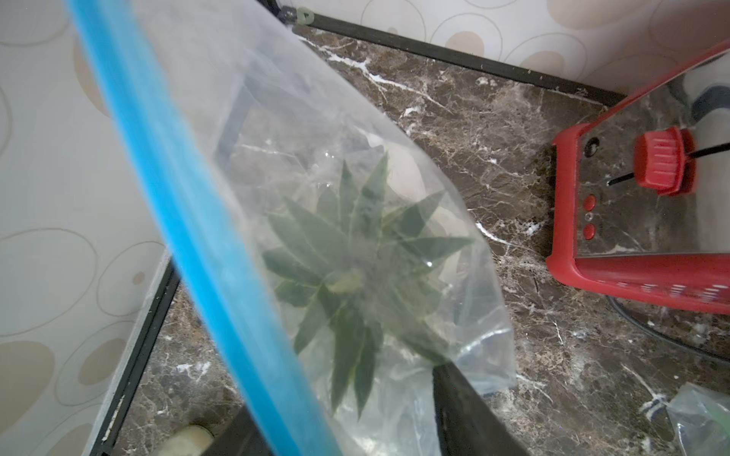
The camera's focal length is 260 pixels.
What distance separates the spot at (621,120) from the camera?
0.239 metres.
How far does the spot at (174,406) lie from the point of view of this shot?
0.321 metres.
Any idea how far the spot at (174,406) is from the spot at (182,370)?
0.040 metres.
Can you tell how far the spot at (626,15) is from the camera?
0.284 metres.
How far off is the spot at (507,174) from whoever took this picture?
0.334 metres.
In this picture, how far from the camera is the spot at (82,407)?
0.344 metres.
